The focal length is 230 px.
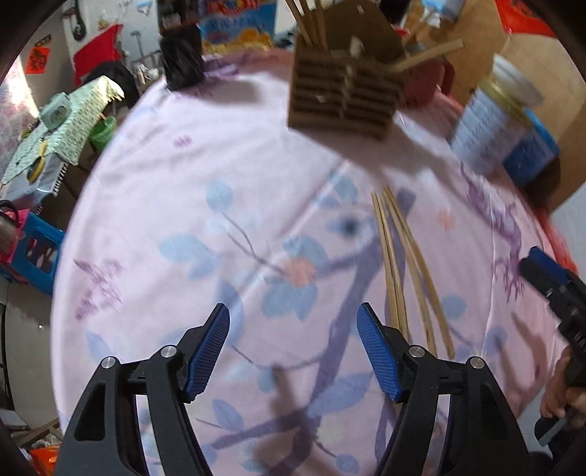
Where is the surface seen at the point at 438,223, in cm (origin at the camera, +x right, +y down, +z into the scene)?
(17.5, -3.1, 23.2)

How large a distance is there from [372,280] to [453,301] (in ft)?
0.338

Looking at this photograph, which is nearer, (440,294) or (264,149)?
(440,294)

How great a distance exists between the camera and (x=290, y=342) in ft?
0.531

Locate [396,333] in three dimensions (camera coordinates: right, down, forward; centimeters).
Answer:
(4.2, 3.5, 8.1)

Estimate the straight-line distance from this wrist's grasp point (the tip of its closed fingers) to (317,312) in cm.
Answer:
5.0

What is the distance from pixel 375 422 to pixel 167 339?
18.3 cm

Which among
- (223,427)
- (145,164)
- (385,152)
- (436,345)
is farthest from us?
(385,152)

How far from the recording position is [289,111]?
0.246 meters

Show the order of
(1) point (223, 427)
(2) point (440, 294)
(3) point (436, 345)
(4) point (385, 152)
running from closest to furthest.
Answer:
(1) point (223, 427), (3) point (436, 345), (2) point (440, 294), (4) point (385, 152)

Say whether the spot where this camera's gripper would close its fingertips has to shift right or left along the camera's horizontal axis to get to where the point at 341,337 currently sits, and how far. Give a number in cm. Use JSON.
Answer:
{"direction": "right", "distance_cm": 3.8}

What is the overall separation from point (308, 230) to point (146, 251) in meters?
0.153

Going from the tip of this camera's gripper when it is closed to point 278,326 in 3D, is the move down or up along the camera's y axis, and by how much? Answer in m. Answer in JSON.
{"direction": "down", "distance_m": 0.025}

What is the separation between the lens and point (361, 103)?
9.03 inches

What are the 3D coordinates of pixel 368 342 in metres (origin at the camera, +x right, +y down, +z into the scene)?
(0.034, 0.043, 0.093)

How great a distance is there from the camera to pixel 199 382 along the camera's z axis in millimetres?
67

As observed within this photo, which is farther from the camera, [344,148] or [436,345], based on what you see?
[344,148]

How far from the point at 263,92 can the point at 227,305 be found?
33.6 centimetres

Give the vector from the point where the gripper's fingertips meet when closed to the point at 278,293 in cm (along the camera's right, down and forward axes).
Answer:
(-1.2, 0.1, 4.7)

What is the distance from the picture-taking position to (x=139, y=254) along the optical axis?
17.3cm

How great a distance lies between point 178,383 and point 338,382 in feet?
0.431

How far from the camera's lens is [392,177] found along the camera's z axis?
0.831 feet

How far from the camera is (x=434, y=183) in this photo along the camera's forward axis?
0.255 metres

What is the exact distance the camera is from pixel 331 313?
175mm

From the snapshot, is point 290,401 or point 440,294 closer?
point 290,401

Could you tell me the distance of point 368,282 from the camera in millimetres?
191

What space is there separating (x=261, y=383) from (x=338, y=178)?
0.214 metres
